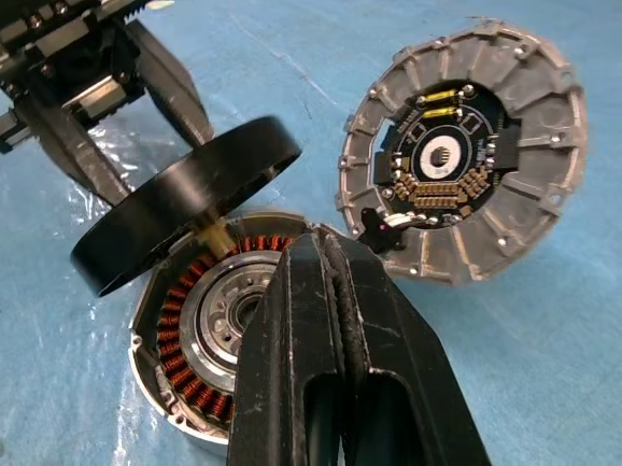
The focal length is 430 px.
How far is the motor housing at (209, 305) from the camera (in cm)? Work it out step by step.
True size: about 8.6 cm
Edges: (166, 419), (245, 213)
Size in the image = sqrt((245 - 166)^2 + (419 - 213)^2) = 221 px
Depth = focal length * true size / size in the image = 430 * 8.6 / 221 = 16.7 cm
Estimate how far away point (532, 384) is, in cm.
16.5
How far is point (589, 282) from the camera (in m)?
0.188
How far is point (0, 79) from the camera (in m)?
0.145
